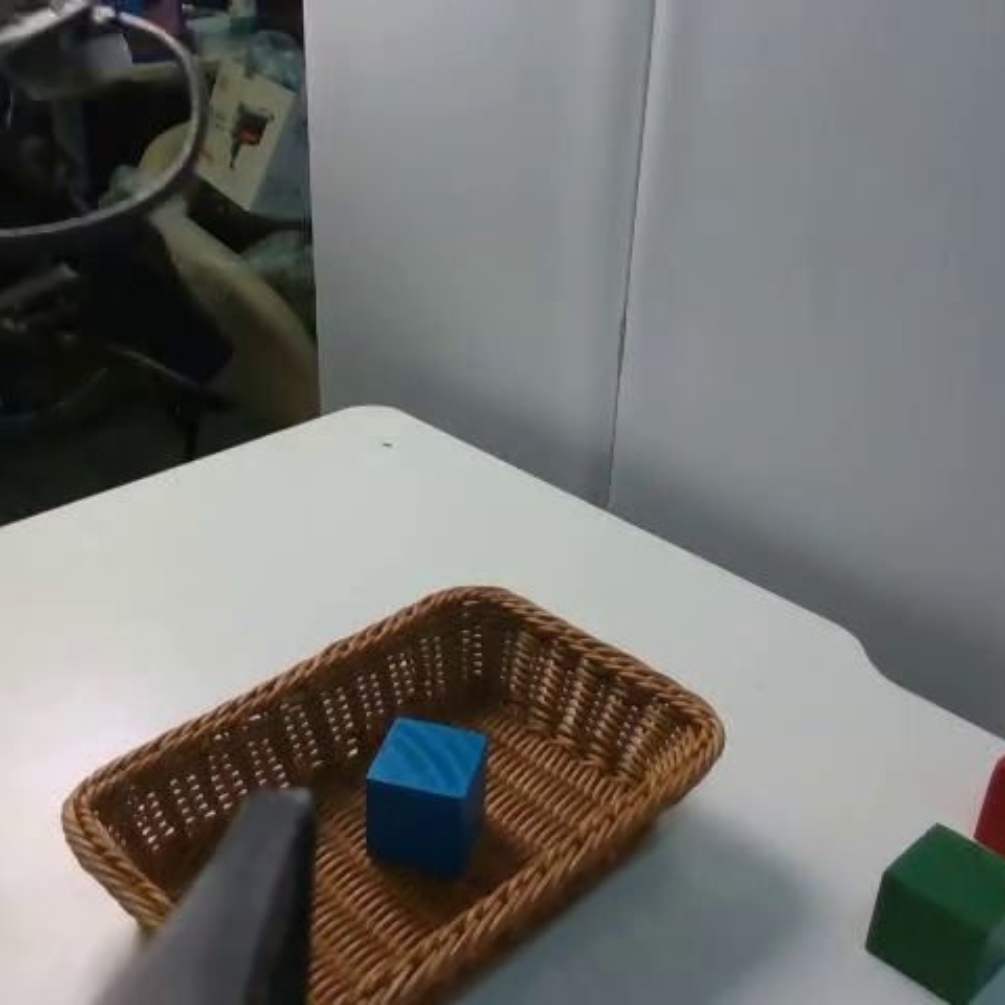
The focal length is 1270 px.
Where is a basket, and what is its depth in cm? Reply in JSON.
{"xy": [662, 723], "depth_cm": 66.5}
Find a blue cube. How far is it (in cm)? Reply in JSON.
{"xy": [423, 794], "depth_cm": 60.4}
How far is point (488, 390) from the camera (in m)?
1.122
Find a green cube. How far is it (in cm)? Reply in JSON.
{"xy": [947, 911], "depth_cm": 55.9}
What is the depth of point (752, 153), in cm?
82.8
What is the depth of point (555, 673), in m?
0.717
